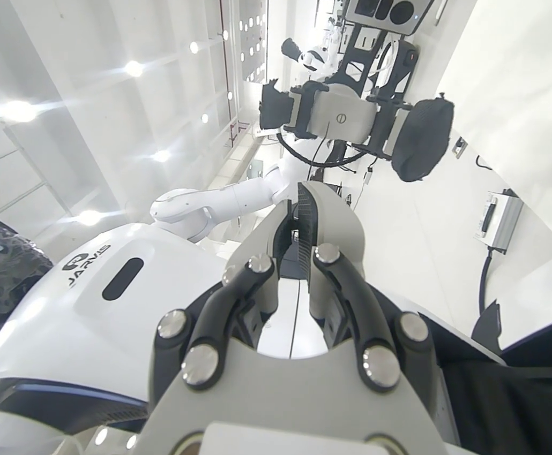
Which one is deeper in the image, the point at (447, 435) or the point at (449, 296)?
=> The point at (449, 296).
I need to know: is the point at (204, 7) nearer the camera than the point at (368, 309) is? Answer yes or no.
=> No.
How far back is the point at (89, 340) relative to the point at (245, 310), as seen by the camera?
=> 262 mm.
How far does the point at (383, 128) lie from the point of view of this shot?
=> 193 mm.
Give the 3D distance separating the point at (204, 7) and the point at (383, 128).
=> 7474 mm.
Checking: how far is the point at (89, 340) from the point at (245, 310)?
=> 360 mm.
